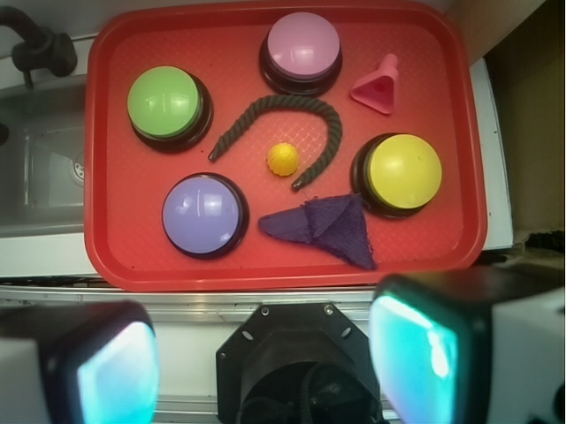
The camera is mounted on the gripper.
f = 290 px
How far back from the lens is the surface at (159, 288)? Roughly 28.7 centimetres from the viewpoint.
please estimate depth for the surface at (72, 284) 30.3 centimetres or so.
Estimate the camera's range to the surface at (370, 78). I'd say 27.9 centimetres.
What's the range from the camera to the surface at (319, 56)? The surface at (319, 56) sits about 27.8 centimetres away.
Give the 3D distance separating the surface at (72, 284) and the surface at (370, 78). Roughly 37.6 centimetres.
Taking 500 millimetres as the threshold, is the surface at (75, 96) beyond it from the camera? no
